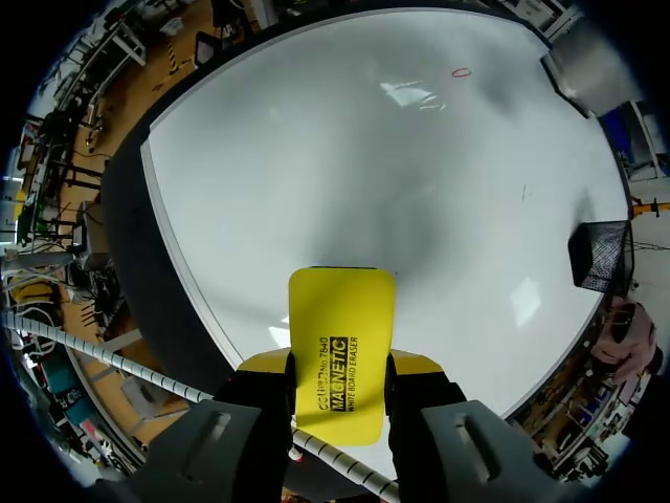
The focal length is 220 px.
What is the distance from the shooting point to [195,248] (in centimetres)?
17.3

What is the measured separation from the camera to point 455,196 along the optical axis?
17.0 centimetres

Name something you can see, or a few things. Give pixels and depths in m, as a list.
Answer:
- eraser (342, 335): 0.090 m

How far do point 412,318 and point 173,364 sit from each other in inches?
10.59

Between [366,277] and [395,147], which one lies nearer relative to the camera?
[366,277]

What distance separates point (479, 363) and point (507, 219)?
149mm

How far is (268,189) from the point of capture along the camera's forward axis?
171mm

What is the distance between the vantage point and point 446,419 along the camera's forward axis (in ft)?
0.153

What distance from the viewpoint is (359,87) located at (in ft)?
0.542

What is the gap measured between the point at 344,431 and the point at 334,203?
0.510 ft

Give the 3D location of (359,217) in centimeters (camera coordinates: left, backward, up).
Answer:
(-1.5, -17.1, 3.1)

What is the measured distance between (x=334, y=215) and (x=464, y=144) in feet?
0.472

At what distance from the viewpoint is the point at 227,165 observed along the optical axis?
0.170 m

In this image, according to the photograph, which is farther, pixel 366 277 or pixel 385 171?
pixel 385 171

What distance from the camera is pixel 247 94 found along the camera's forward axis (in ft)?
0.546

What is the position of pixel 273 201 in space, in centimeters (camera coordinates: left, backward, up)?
(5.5, -17.1, 4.5)

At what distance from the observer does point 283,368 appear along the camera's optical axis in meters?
0.077

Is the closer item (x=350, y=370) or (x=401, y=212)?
(x=350, y=370)
